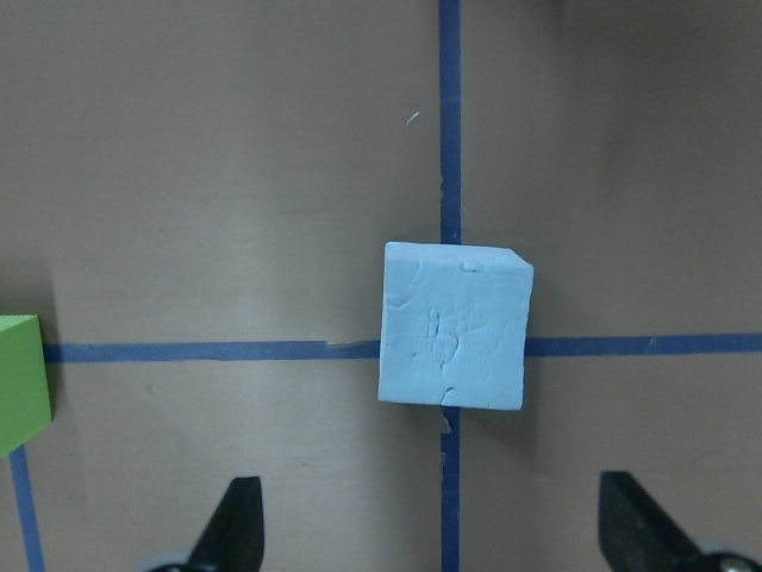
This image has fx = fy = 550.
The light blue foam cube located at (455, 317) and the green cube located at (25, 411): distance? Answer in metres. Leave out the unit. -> 0.224
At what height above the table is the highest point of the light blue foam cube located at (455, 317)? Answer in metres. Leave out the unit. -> 0.060
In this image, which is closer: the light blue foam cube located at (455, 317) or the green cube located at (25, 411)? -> light blue foam cube
